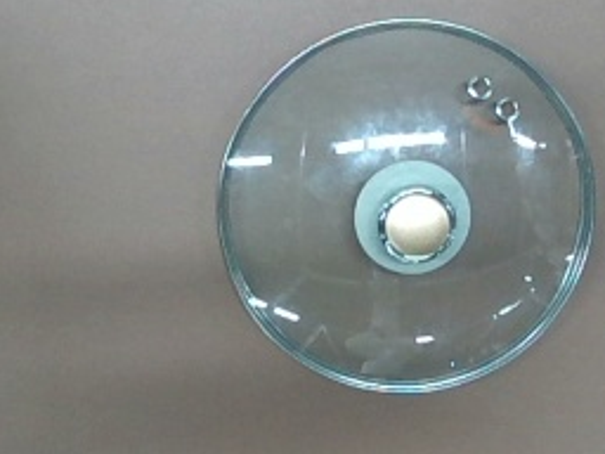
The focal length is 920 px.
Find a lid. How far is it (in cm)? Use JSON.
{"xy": [407, 197], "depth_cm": 53.6}
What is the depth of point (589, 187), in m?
0.58
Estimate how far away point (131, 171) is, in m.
0.58
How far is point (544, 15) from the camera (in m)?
0.57
